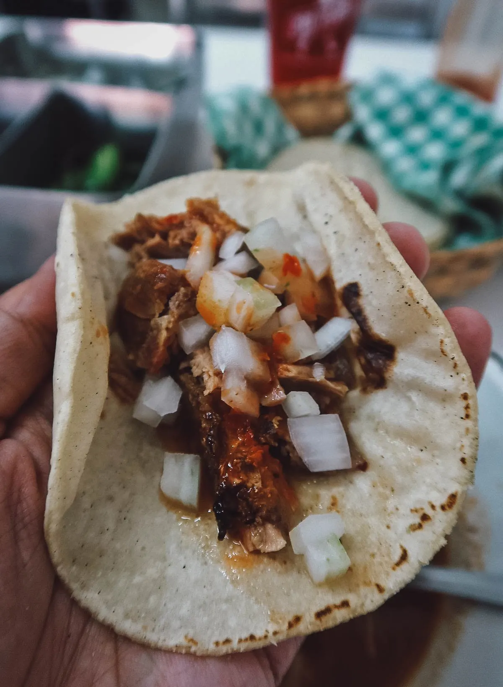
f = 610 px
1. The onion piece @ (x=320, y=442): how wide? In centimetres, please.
1.5 centimeters
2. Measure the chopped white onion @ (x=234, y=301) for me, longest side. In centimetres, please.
2.0 centimeters
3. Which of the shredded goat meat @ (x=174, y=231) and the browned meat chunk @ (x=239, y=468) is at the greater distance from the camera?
the shredded goat meat
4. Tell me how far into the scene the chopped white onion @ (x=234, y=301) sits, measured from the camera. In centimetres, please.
15.9 centimeters
